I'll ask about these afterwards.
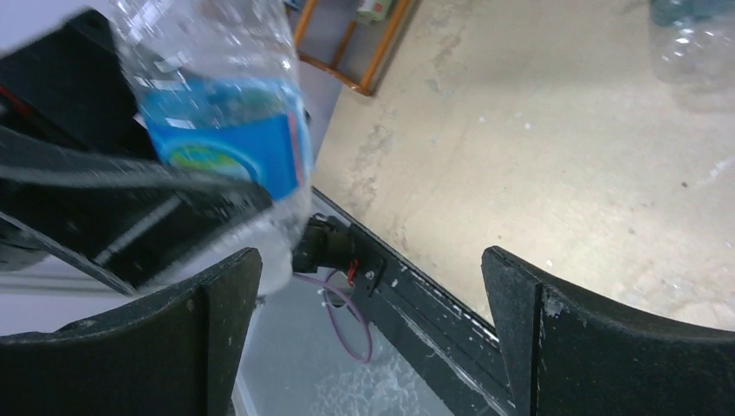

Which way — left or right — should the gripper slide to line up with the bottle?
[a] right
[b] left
b
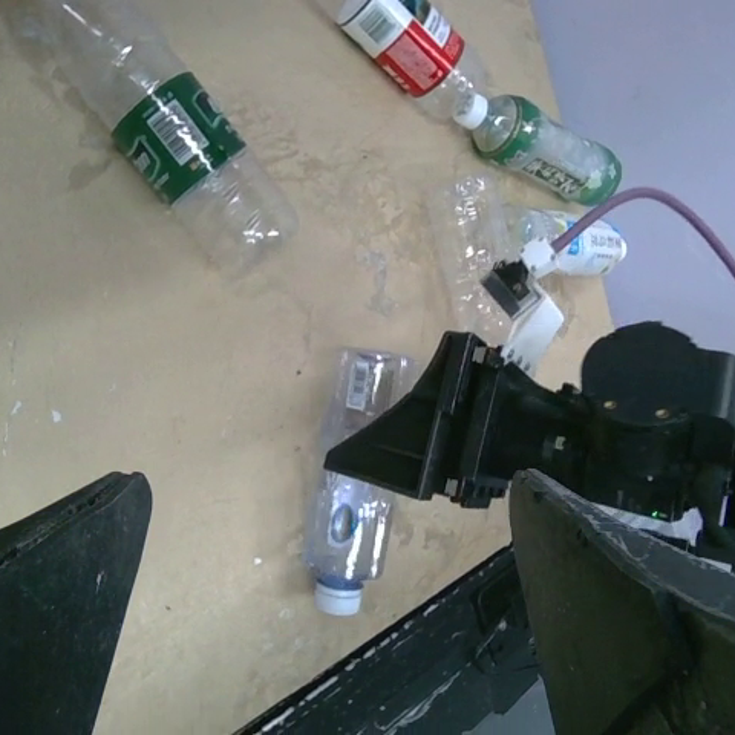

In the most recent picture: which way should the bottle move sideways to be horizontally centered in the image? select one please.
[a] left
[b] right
b
